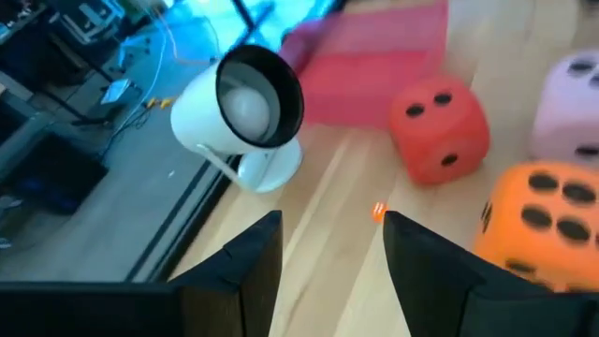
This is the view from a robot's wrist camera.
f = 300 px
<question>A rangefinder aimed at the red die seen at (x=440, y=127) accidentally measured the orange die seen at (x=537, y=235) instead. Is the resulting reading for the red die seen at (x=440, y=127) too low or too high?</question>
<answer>too low</answer>
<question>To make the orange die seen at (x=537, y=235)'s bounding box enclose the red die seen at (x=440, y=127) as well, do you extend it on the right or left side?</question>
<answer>left</answer>
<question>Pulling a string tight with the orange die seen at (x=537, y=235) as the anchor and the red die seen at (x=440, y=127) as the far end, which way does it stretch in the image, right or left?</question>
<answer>left</answer>
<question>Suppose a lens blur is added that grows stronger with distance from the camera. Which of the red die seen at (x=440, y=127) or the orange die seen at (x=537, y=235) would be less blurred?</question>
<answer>the orange die</answer>
